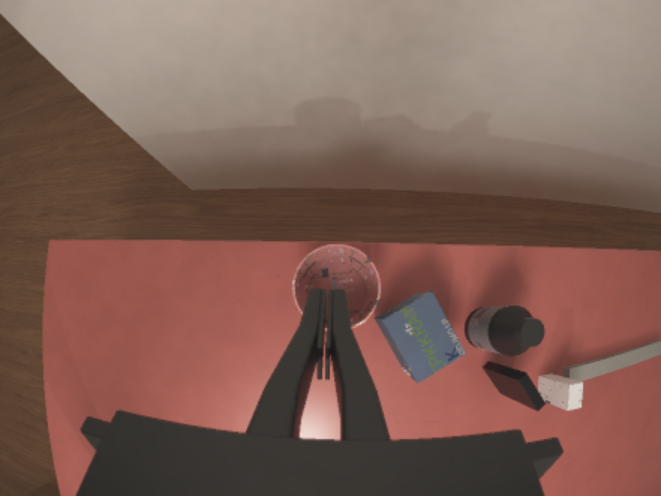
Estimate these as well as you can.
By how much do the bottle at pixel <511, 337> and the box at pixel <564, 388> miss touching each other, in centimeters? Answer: 9.2
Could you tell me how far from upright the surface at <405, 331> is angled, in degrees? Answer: 90
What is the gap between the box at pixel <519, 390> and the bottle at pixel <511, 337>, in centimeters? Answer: 1.8
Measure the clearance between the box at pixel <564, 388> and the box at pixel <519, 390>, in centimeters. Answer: 5.4
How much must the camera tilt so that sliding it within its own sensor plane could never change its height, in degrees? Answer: 10
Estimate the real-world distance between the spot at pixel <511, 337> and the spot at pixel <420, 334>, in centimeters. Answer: 9.9
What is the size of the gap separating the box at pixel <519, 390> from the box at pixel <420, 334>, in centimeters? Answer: 6.5
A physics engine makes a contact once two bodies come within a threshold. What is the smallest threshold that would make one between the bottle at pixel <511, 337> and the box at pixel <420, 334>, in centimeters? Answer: 3.3
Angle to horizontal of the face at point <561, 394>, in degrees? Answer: 89
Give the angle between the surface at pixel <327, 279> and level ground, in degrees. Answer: 0
